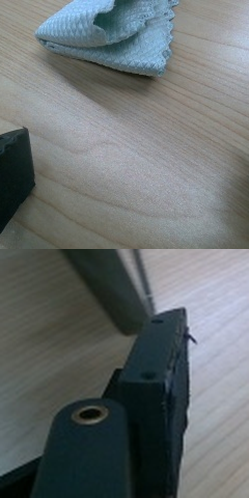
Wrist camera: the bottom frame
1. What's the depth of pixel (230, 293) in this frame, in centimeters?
18.7 centimeters
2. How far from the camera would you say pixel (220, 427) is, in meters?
0.166 meters
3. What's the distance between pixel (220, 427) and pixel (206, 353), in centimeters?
3.1 centimeters
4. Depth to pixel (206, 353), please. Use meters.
0.176 meters
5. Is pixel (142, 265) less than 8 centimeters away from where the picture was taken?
No
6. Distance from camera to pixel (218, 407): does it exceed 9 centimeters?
Yes
